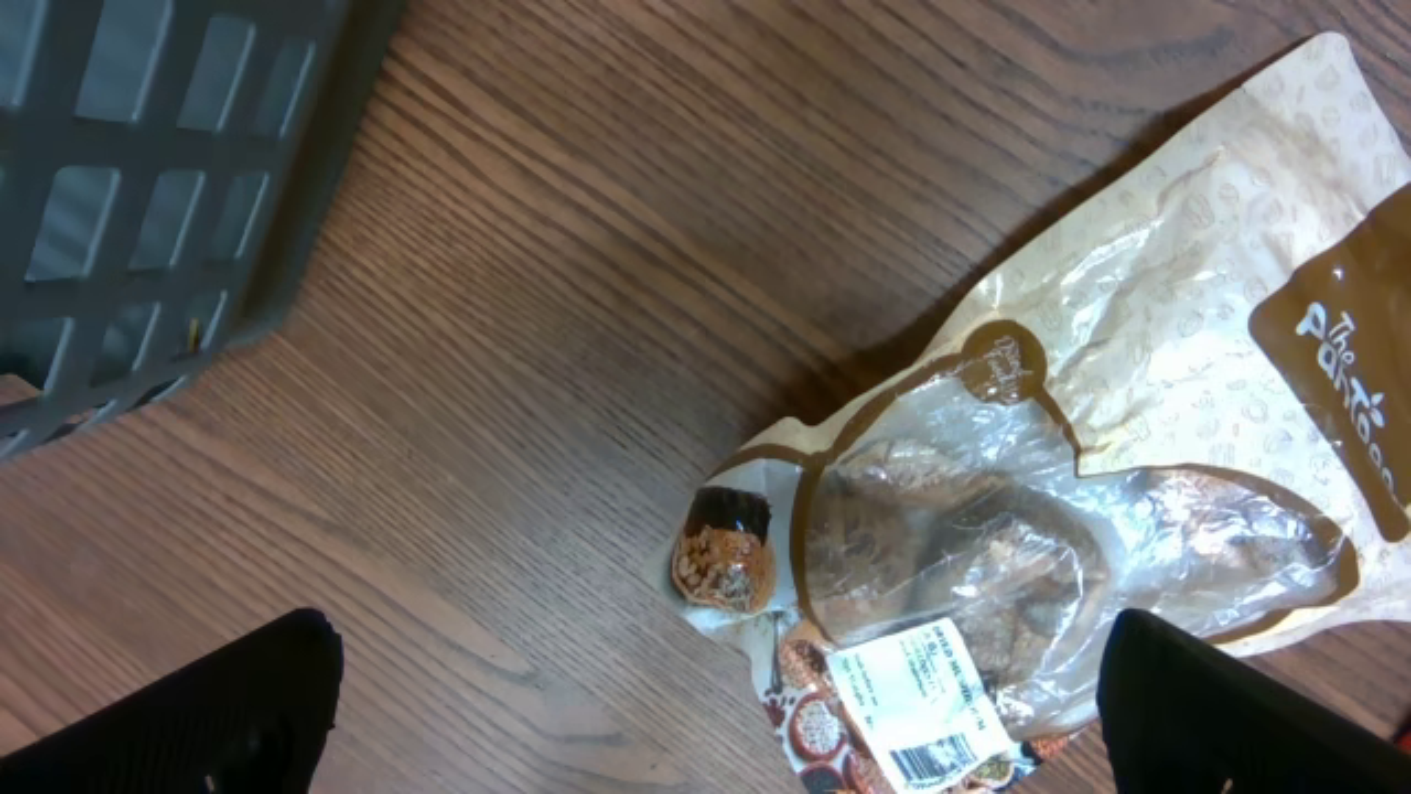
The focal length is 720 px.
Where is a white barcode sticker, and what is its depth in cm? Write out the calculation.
Pixel: (918, 704)
Opposite edges: (863, 733), (978, 677)
Apparent size = sqrt((978 - 863)^2 + (733 - 677)^2) = 128 px
Actual size ≈ 3.8 cm
Depth = focal length * actual size / apparent size = 720 * 3.8 / 128 = 21.4 cm
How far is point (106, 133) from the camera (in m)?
0.142
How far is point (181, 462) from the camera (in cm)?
27.9
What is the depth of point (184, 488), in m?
0.282
